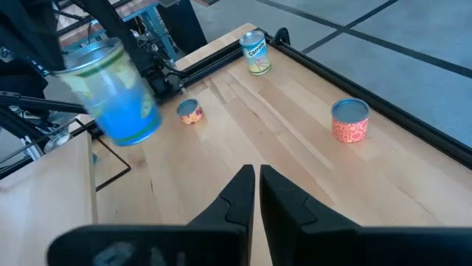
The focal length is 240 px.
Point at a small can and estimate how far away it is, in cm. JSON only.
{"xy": [251, 41], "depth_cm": 61.9}
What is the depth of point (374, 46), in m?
1.951
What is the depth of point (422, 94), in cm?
151.0
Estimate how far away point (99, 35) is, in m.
1.727
